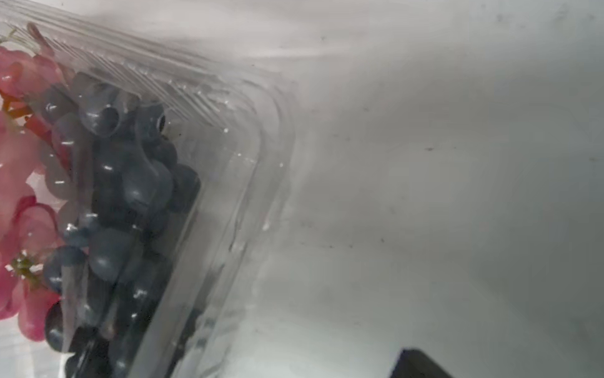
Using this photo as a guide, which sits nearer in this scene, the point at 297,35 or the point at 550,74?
the point at 550,74

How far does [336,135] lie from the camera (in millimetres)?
165

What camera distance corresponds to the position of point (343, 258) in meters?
0.16

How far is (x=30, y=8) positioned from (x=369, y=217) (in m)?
0.23

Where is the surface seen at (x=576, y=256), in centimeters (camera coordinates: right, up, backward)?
(7.2, -1.6, -14.4)

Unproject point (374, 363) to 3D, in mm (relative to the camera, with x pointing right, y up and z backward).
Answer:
(20, -51, -152)

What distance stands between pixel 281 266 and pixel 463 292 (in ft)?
0.18

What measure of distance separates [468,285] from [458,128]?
0.05m

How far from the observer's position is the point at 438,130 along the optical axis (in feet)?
0.52

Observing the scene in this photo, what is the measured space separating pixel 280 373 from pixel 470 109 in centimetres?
10.5

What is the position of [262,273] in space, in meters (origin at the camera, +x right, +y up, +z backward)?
(-0.016, -0.029, -0.165)

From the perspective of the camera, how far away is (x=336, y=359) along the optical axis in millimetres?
155

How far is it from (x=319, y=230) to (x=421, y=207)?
0.111 ft

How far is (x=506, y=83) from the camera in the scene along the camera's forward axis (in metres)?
0.15

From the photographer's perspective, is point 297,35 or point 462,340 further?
point 297,35

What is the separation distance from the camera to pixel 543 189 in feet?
0.49

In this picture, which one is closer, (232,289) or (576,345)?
(576,345)

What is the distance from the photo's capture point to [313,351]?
157 mm

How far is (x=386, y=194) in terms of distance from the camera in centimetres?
15.8

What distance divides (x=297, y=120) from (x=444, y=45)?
0.06 meters

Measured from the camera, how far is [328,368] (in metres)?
0.15
